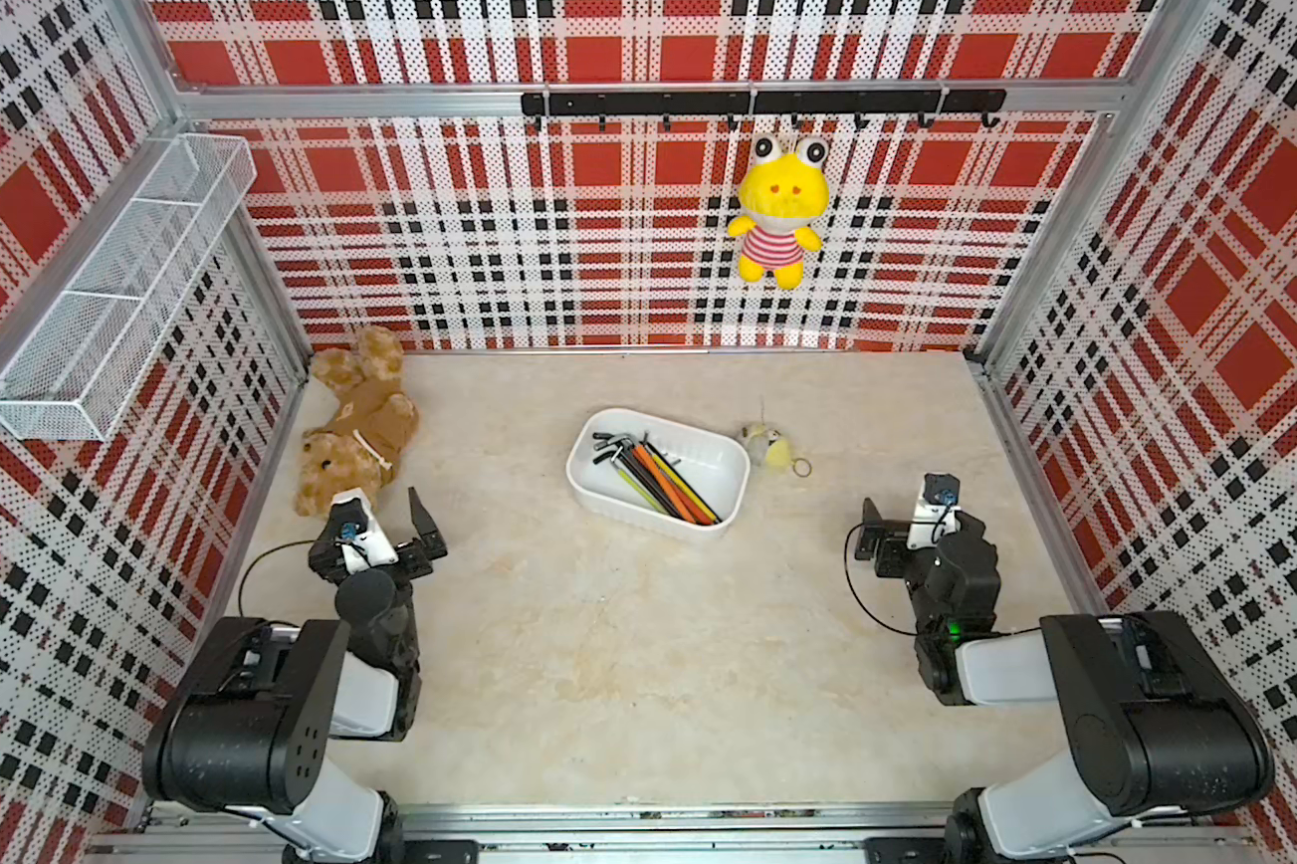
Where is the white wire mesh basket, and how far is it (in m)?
(71, 381), 0.695 m
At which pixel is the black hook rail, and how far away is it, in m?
(731, 104), 0.900 m
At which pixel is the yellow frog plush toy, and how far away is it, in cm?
(782, 189), 93.0 cm
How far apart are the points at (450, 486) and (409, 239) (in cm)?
38.2
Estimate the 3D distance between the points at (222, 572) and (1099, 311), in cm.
128.7
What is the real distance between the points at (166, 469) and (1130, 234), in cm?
127.4
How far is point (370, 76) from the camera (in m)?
0.908
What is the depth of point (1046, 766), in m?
0.565
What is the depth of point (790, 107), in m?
0.912
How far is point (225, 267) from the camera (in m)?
1.070
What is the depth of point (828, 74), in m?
0.915
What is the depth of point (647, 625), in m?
0.939
